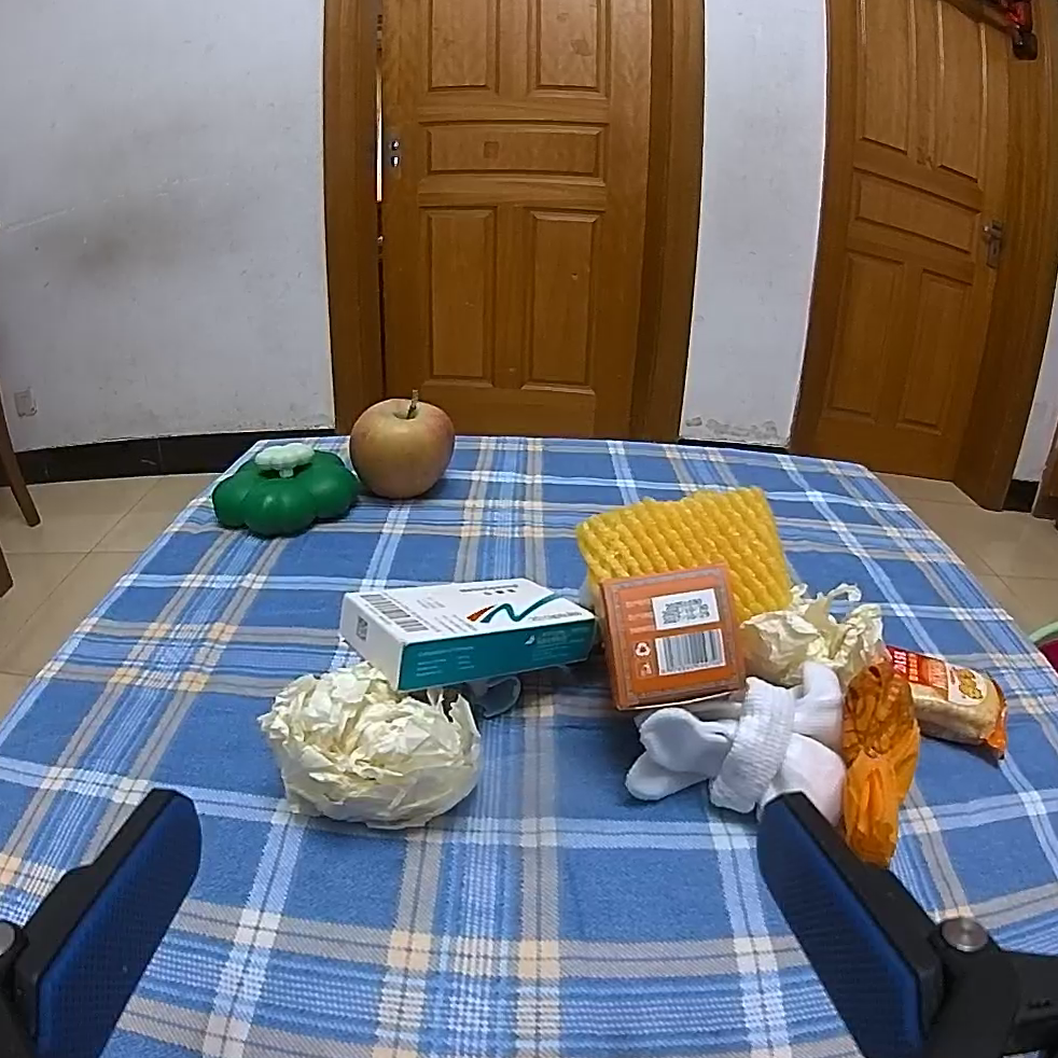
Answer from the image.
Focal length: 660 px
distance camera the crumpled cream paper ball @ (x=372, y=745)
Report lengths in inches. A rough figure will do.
Estimated at 8 inches.
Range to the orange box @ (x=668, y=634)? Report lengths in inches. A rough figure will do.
It's about 8 inches away.
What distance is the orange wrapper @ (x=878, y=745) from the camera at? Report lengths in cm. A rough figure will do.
Estimated at 19 centimeters.
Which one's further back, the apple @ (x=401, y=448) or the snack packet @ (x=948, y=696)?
The apple is the farther one.
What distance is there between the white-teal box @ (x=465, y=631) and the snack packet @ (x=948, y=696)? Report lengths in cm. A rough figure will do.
That's roughly 21 centimeters.
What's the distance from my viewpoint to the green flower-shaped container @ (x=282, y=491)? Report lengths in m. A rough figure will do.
I'd say 0.39 meters.
